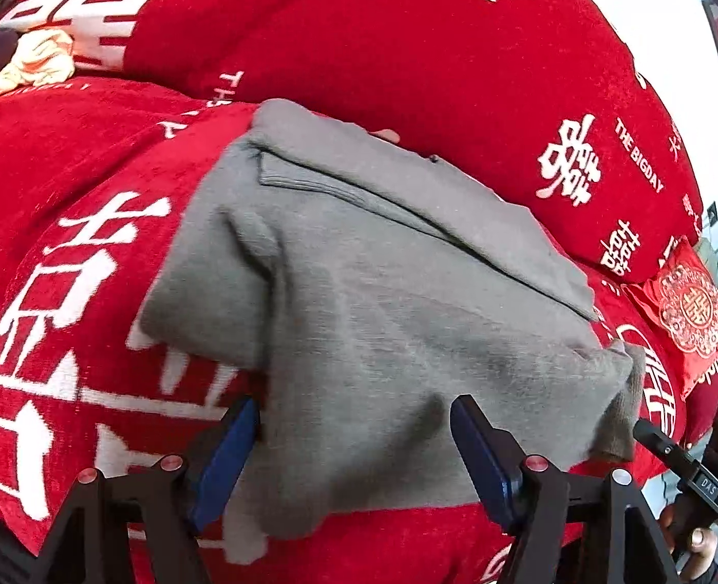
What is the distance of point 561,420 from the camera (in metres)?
0.146

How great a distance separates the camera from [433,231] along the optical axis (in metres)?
0.240

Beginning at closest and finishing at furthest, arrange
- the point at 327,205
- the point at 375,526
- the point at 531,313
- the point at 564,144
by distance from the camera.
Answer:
the point at 375,526
the point at 327,205
the point at 531,313
the point at 564,144

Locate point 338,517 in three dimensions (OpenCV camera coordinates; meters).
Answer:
(-0.008, 0.094, 0.109)

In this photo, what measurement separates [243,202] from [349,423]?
0.134 meters

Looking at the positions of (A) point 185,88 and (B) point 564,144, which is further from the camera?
(B) point 564,144

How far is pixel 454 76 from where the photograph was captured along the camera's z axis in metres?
0.363

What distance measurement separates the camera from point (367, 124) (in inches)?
16.62

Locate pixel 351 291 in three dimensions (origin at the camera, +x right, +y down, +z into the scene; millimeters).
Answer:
(-3, 0, 137)

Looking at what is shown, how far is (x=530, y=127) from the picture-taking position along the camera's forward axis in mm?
417

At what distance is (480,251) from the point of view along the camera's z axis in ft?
0.810

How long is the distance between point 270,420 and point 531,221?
44.9cm

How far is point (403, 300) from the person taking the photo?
13.8 cm

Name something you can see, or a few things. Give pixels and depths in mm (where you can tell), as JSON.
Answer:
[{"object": "red sofa seat", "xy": [43, 180]}, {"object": "small embroidered red pillow", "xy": [685, 314]}, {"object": "orange cloth", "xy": [38, 62]}, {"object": "grey knitted garment", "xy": [377, 298], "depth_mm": 138}]

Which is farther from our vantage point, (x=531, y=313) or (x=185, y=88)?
(x=185, y=88)

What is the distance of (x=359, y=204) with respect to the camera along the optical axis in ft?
0.728

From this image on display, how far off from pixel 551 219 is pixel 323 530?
66.2cm

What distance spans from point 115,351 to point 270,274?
0.081 meters
